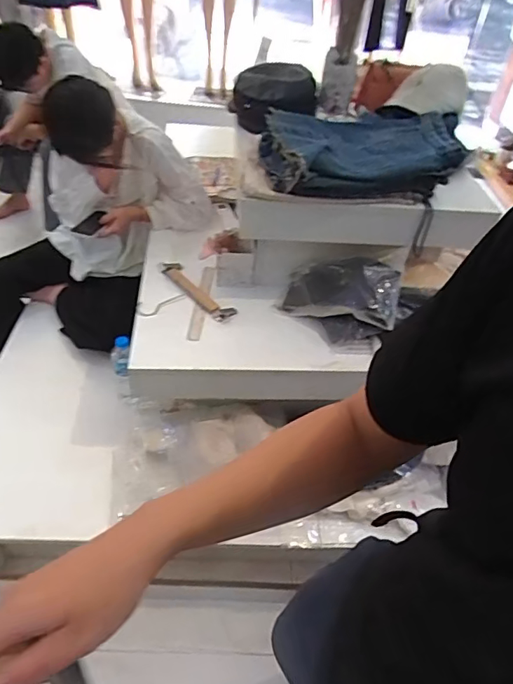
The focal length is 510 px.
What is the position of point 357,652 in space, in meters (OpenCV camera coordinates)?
(0.083, 0.257, 0.426)

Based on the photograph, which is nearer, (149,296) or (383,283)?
(383,283)

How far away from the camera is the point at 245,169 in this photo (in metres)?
1.17

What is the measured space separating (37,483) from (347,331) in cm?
80.7

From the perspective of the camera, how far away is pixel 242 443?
121.0 cm

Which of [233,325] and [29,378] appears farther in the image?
[29,378]

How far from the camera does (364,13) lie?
4.321ft

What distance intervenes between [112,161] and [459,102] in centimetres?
88.2

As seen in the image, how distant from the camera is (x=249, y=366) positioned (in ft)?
3.79

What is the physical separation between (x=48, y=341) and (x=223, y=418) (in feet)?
2.11

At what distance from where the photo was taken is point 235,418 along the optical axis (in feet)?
4.13

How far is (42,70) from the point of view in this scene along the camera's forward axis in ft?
6.24

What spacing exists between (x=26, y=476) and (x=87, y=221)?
0.72 m

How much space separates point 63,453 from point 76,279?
1.842 ft

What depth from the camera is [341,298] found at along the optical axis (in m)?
1.19

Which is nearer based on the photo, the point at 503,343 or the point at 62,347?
the point at 503,343

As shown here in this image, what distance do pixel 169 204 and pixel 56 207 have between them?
351 millimetres

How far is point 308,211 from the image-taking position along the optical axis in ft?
3.63

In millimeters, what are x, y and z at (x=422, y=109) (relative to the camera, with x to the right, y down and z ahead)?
(402, -562, 1244)

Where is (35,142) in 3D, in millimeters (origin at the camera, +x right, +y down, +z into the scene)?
(-965, -871, 2246)

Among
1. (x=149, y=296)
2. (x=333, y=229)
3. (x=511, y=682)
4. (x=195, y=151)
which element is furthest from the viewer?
(x=195, y=151)

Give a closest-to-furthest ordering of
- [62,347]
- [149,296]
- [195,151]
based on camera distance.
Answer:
1. [149,296]
2. [62,347]
3. [195,151]

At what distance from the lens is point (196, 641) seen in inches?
48.41
